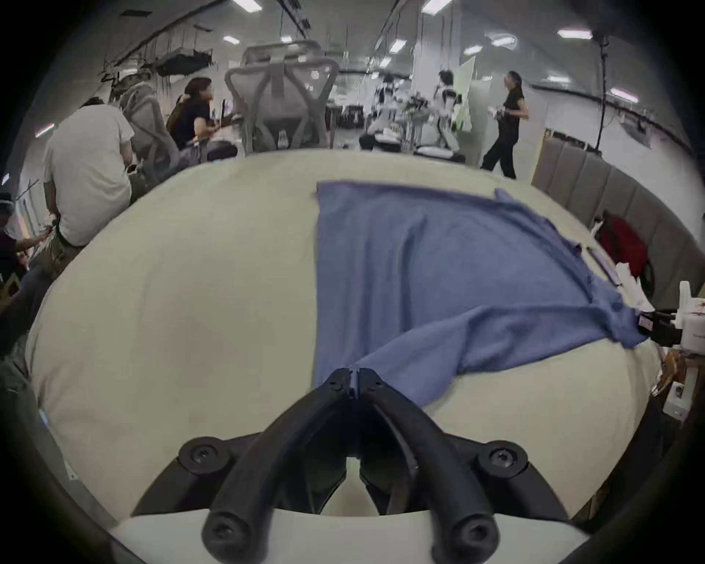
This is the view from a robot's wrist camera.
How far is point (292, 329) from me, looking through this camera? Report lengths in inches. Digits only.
6.6

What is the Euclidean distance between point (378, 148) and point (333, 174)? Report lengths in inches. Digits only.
123.8

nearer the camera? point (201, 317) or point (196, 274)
point (201, 317)

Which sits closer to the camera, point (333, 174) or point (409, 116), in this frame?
point (333, 174)

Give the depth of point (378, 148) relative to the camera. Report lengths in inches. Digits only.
116.3

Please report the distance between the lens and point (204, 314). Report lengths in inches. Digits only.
6.7

